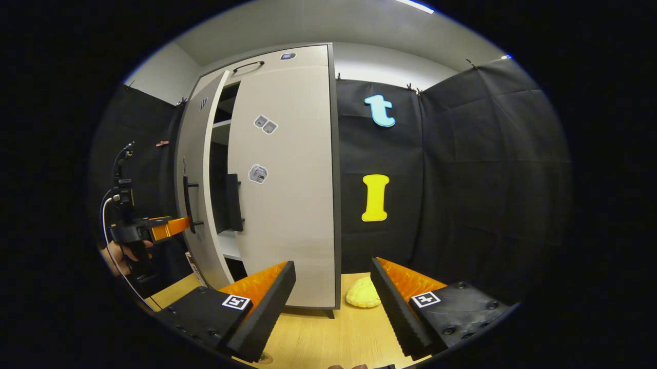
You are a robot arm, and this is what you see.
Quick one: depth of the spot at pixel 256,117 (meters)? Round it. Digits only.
0.34
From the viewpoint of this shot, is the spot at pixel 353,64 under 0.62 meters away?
no
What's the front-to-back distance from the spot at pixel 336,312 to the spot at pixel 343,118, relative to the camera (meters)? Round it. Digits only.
0.45
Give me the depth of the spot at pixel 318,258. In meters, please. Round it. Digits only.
0.37
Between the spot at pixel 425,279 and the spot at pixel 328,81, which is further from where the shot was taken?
spot at pixel 328,81
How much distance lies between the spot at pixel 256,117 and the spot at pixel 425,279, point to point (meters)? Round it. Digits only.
0.44
